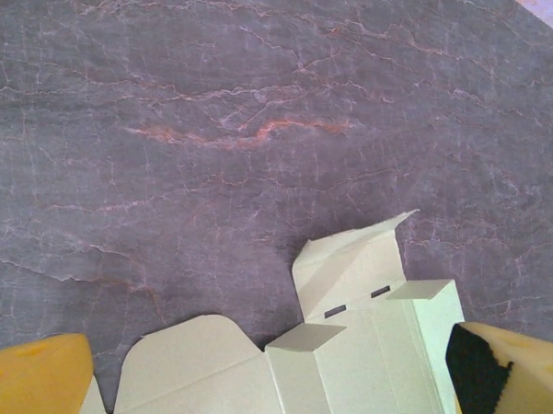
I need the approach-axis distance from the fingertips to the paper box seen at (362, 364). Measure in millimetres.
104
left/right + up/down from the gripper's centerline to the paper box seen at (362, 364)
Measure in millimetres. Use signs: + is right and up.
64, -128
